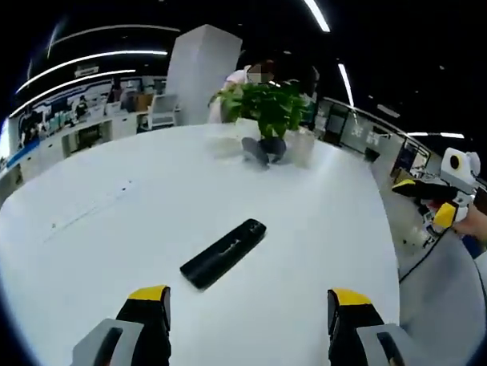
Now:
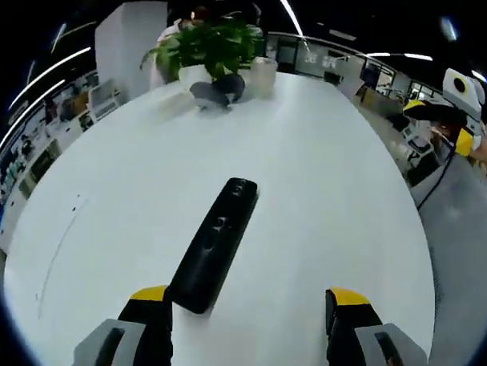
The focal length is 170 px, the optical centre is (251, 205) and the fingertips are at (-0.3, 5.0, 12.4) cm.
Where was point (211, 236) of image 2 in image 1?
[224, 247]
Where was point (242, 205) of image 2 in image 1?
[252, 237]
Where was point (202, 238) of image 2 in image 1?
[218, 245]
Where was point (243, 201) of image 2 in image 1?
[254, 235]
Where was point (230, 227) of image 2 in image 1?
[239, 247]
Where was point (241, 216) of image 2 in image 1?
[248, 244]
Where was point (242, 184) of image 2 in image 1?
[256, 224]
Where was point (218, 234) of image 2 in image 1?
[230, 247]
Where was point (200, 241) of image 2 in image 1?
[216, 247]
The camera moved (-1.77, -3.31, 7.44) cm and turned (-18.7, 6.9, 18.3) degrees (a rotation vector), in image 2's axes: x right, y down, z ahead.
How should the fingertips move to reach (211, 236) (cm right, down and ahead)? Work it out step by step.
Match in image 1: (224, 247)
Lens distortion: small
Corrected for the turn = (224, 247) rotated by (18.7, -6.9, -18.3) degrees = (210, 201)
Disparity in y = 201 - 236 = -35 px
Pixels from centre = 201 - 205 = -4 px
Depth = (focal length * move down - pixels from centre * move ahead) / disparity = (170 * (-3.31) - (-4) * 7.44) / (-35) = (-562.7 - (-29.76)) / (-35) = -532.94 / (-35) = 15.2 cm
Right of the camera ≈ -3.7 cm
Down from the camera ≈ 2.9 cm
From the fingertips = (right, down, depth) - fingertips = (-3.7, 2.9, 15.2) - (-0.3, 5.0, 12.4) = (-3.4, -2.1, 2.8) cm
Between the fingers? no
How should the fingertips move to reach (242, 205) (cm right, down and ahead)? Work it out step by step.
Match in image 1: (252, 237)
Lens distortion: too large to triangulate
Depth ≈ 18.6 cm
Right of the camera = (x - centre x) * depth / focal length = (242 - 251) * 18.6 / 170 = -1.0 cm
Down from the camera = (y - centre y) * depth / focal length = (205 - 205) * 18.6 / 170 = 0.0 cm
From the fingertips = (right, down, depth) - fingertips = (-1.0, 0.0, 18.6) - (-0.3, 5.0, 12.4) = (-0.7, -5.0, 6.2) cm
Between the fingers? no
